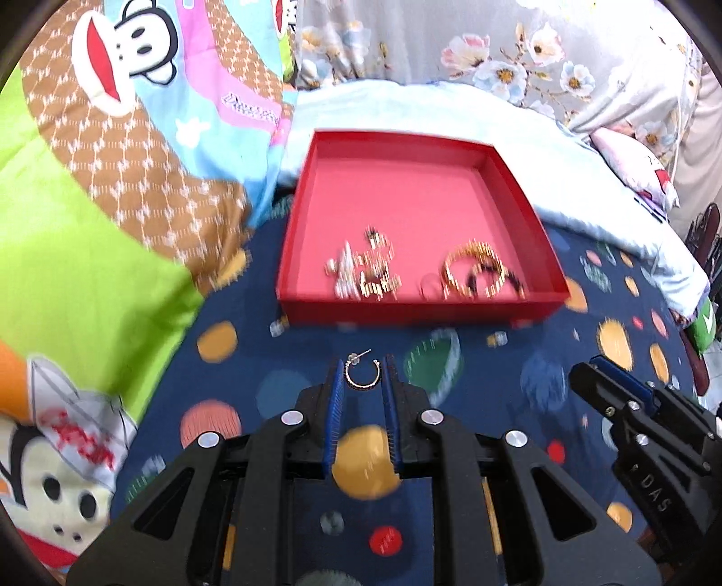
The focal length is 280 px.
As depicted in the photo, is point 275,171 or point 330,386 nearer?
point 330,386

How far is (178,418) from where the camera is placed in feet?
0.51

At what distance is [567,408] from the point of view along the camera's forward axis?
168mm

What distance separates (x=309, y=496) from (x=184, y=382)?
0.12 metres

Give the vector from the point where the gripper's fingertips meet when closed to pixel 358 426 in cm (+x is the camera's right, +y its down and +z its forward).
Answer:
(-0.1, 5.2, 3.6)

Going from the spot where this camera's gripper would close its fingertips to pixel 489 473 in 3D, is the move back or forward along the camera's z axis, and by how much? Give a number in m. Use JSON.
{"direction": "back", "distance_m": 0.071}

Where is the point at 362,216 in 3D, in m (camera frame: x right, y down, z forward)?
(0.001, -0.081, 0.285)

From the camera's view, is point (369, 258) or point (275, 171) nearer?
point (369, 258)

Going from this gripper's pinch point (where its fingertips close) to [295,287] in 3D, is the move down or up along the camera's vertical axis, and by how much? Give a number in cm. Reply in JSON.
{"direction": "up", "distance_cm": 3.9}

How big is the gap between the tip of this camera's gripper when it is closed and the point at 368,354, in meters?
0.07

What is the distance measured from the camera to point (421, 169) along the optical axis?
333 mm

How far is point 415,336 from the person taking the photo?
0.21 meters

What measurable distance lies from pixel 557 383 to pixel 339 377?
195 millimetres

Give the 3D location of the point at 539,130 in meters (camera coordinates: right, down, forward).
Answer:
(0.629, -0.570, 0.703)

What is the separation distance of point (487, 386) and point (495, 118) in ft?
2.87

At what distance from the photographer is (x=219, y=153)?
0.953 ft

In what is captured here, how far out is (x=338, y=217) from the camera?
283 millimetres

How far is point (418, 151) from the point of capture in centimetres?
32.6

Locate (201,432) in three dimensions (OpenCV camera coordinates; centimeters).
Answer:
(-11.0, 9.6, 15.1)

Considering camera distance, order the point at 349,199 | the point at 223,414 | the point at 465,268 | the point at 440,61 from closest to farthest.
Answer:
the point at 223,414, the point at 465,268, the point at 349,199, the point at 440,61

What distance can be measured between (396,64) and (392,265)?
3.194ft

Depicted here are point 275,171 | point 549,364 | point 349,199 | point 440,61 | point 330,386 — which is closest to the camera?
point 330,386

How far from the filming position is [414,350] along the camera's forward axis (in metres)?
0.20

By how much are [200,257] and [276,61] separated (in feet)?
1.81

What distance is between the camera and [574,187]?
1.341 ft

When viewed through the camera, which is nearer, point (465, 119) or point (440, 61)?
point (465, 119)

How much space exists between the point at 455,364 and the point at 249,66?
2.030 ft
